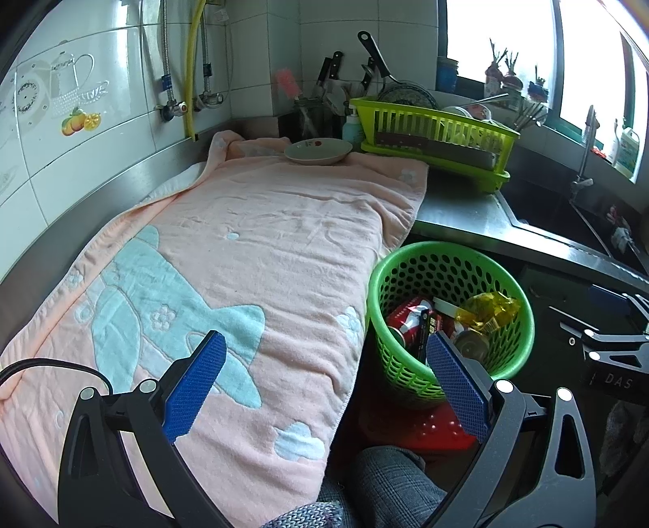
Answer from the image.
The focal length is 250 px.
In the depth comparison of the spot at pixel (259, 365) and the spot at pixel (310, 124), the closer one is the spot at pixel (259, 365).
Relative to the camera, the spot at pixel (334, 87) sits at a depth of sixty-seven centimetres.
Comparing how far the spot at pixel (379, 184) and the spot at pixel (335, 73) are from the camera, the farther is the spot at pixel (335, 73).
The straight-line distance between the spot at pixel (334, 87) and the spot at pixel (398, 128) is thirty-four centimetres.
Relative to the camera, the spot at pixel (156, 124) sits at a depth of forty-four centimetres.
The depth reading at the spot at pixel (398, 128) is fifty centimetres.
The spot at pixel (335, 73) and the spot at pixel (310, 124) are twenty-four centimetres apart.
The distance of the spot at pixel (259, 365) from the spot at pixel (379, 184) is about forty centimetres.
